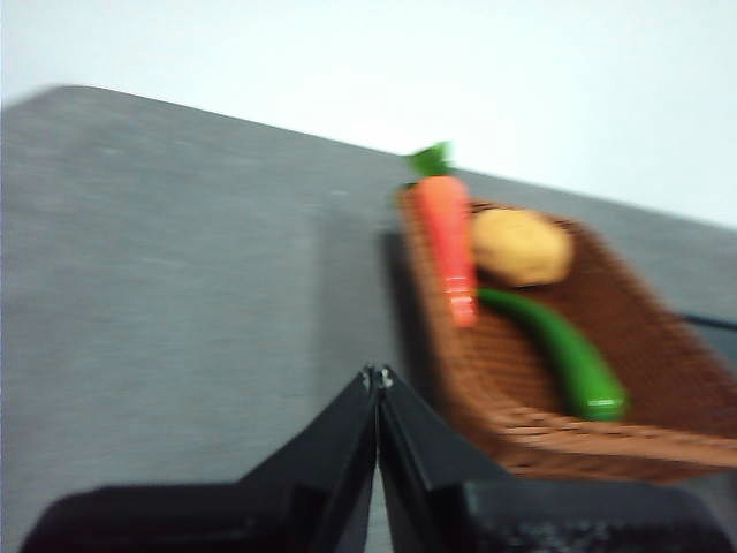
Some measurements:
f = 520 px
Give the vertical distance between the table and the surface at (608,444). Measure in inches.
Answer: It's 2.3 inches up.
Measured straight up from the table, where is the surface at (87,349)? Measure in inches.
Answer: It's 0.0 inches up.
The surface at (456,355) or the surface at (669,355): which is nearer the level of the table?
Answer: It's the surface at (669,355).
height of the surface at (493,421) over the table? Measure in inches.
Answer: Its height is 2.3 inches.
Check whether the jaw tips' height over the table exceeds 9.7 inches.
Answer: no
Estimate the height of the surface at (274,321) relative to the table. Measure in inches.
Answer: It's 0.0 inches up.
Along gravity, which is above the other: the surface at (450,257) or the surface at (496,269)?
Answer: It's the surface at (450,257).
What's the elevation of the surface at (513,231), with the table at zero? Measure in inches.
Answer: It's 2.4 inches up.
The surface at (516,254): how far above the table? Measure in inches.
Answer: It's 1.9 inches up.
